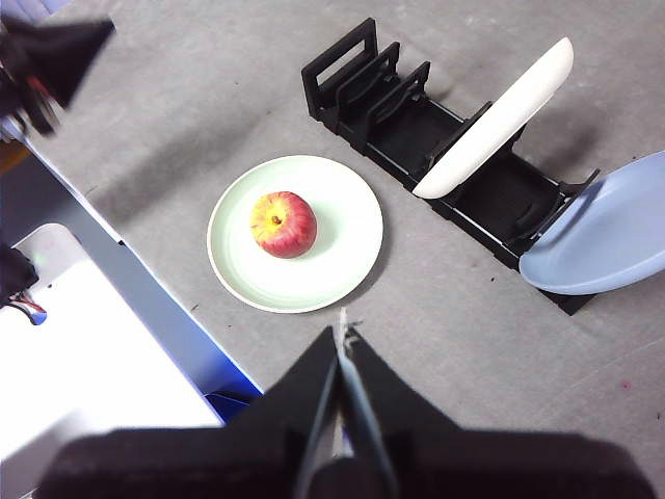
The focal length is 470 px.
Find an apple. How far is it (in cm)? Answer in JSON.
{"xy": [283, 220], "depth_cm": 48.7}
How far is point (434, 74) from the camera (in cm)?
63.8
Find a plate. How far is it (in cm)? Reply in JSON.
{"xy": [306, 283], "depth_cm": 51.8}
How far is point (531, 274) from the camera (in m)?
0.46
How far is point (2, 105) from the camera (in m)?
0.40
